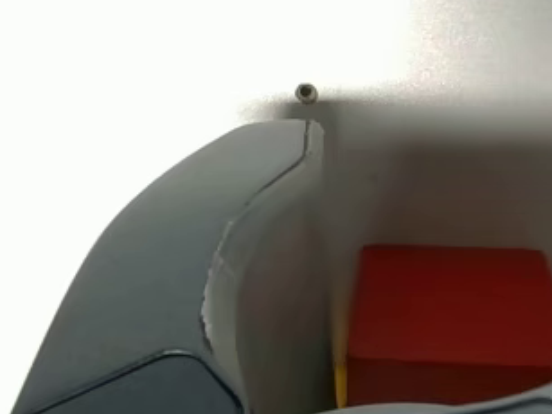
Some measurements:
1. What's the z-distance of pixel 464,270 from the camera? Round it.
Its depth is about 15 centimetres.
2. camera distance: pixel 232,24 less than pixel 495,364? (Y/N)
N
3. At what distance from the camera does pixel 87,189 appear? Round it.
It's about 17 centimetres away.
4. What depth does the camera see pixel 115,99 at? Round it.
It's roughly 15 centimetres from the lens.
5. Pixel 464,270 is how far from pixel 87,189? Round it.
Best guess: 9 centimetres.
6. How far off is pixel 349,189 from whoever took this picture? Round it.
15 centimetres, roughly.
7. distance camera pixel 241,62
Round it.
15 centimetres.
